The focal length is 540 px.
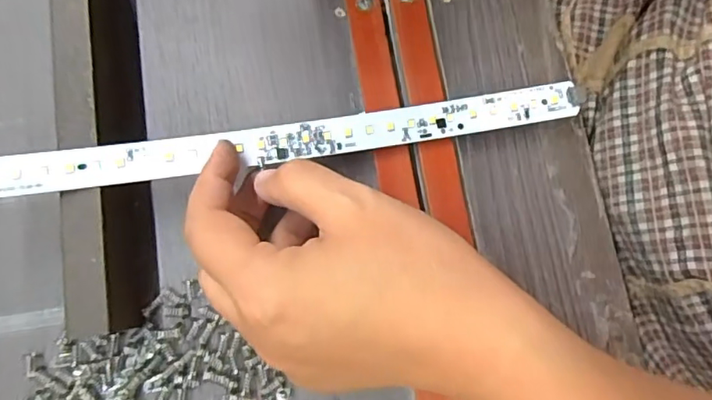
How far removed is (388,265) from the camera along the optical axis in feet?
0.606

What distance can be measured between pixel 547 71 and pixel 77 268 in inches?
9.33

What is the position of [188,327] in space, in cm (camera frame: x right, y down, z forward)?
(-7.7, 5.8, 25.7)

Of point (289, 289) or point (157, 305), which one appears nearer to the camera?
point (289, 289)

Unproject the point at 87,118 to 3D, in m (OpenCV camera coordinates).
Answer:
(-0.118, -0.036, 0.243)

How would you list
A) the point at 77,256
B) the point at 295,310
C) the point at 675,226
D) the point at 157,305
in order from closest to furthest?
the point at 295,310 → the point at 77,256 → the point at 157,305 → the point at 675,226

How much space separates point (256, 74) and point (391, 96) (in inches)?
2.79

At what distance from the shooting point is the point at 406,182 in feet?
0.849

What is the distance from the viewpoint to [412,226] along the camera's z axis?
194 mm

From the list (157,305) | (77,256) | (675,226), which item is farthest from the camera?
(675,226)

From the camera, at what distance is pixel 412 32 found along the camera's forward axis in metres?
0.270

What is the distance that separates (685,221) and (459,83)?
142mm

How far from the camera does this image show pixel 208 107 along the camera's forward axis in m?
0.275

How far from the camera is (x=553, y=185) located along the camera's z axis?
10.31 inches

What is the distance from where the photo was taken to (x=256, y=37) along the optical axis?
281mm

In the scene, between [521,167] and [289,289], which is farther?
[521,167]

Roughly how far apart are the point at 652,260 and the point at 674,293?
0.068 feet

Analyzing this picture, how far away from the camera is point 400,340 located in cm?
18.6

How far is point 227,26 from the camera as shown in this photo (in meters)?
0.282

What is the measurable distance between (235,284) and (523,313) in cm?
10.0

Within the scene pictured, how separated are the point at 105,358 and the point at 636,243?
0.925 ft

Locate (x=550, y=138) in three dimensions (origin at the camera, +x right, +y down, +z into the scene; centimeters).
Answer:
(9.7, -3.1, 26.4)

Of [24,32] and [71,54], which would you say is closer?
[71,54]
